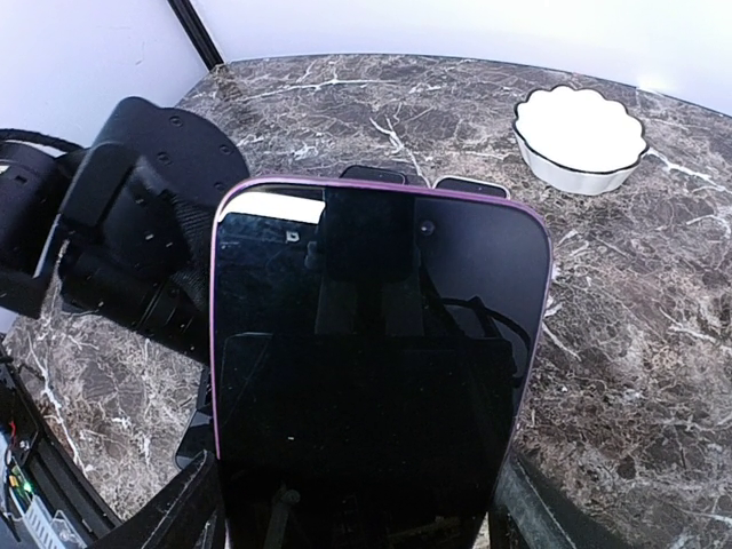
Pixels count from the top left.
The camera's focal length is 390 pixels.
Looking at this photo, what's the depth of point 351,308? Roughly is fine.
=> 3 in
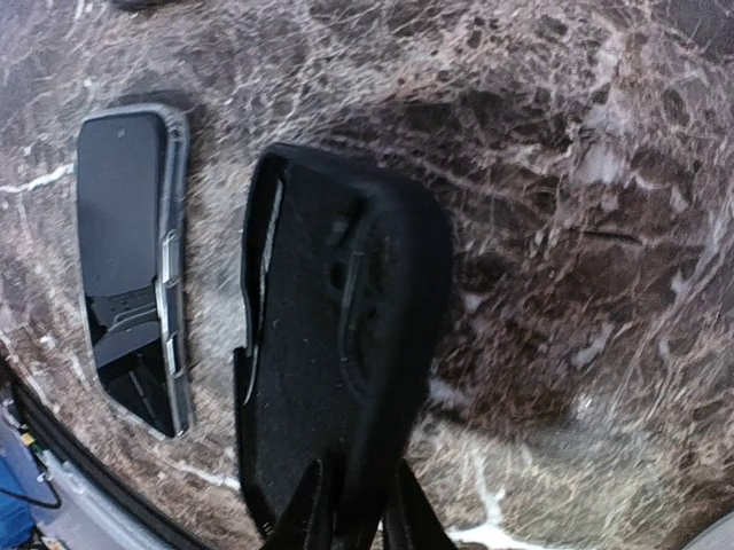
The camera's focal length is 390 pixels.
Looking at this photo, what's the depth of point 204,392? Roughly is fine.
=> 6 in
